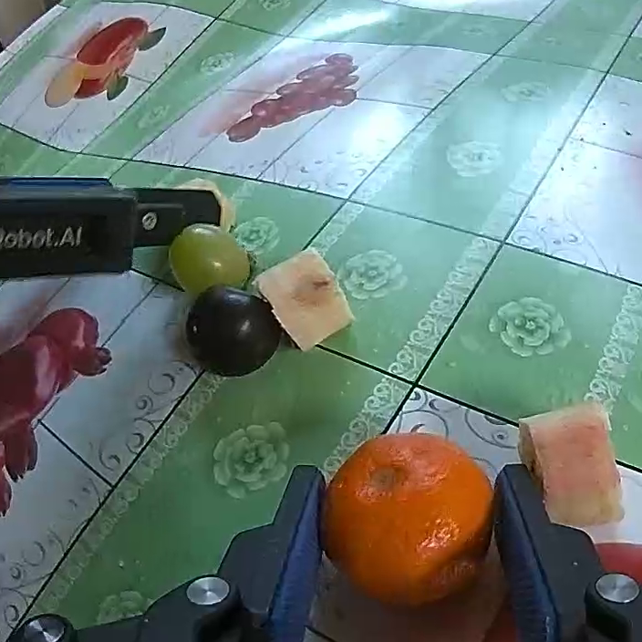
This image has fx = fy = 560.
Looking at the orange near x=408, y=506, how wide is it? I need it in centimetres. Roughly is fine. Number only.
3
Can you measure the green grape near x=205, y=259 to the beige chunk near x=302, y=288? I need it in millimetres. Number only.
46
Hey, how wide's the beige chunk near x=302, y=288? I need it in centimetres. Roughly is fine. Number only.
2
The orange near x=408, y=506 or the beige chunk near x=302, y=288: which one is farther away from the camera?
beige chunk
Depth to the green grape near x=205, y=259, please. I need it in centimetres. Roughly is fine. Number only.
17
